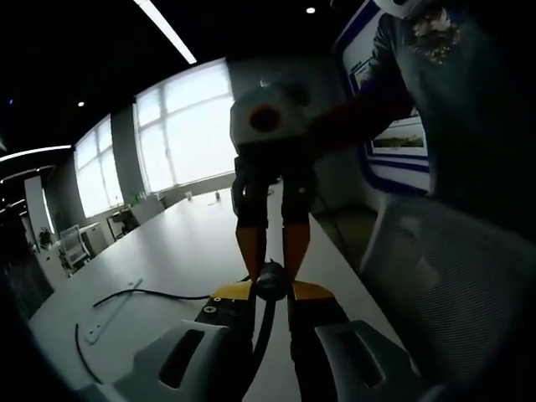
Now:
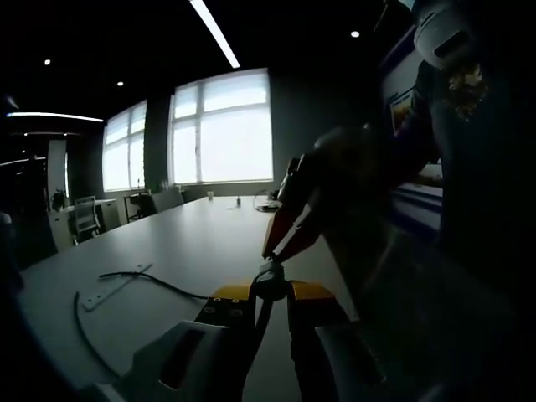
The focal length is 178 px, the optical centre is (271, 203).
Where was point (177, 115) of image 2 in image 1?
[142, 123]
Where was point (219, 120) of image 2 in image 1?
[183, 118]
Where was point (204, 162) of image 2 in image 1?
[176, 164]
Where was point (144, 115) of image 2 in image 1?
[109, 130]
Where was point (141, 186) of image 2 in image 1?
[121, 202]
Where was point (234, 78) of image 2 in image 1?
[192, 74]
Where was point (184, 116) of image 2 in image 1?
[149, 122]
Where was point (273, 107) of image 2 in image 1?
[236, 95]
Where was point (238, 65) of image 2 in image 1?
[194, 60]
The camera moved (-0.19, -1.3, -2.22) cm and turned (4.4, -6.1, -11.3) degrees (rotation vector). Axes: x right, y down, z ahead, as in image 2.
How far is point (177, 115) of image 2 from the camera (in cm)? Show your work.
In image 1: (142, 123)
Lens distortion: too large to triangulate
Depth ~ 257.1 cm
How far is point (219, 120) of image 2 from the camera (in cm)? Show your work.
In image 1: (183, 118)
Lens distortion: too large to triangulate
Depth ~ 247.0 cm
